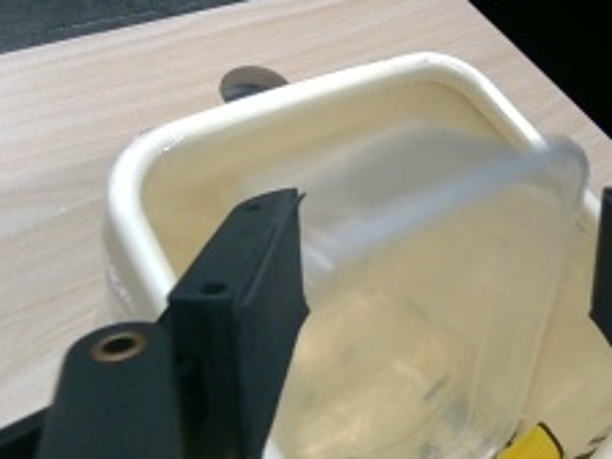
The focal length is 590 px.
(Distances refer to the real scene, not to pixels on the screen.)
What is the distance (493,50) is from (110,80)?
0.313 meters

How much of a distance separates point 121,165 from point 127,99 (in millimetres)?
223

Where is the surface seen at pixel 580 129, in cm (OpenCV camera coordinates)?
(23.5, -8.5, 47.3)

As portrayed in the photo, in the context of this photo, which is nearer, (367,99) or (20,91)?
(367,99)

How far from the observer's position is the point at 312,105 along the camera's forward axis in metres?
0.208

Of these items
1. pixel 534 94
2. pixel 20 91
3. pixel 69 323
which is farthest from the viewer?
pixel 534 94

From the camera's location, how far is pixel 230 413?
3.13 inches

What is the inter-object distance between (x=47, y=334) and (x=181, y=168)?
5.75 inches

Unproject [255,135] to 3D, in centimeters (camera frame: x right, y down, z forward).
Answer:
(-1.6, -3.2, 20.2)

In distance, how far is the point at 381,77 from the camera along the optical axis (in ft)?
0.720

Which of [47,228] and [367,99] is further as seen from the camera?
[47,228]

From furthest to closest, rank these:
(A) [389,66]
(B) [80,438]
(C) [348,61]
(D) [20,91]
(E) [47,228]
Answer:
(C) [348,61] → (D) [20,91] → (E) [47,228] → (A) [389,66] → (B) [80,438]

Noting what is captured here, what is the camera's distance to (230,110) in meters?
0.193

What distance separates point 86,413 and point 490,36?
1.700ft

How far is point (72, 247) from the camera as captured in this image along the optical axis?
0.323 meters

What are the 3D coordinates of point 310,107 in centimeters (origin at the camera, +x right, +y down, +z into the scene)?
(0.2, -4.3, 20.8)

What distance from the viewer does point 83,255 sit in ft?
1.056

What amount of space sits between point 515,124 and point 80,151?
245 millimetres

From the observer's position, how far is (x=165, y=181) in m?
0.193

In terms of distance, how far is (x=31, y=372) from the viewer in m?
0.288

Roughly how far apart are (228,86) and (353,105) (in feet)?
0.670

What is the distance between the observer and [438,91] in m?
0.237
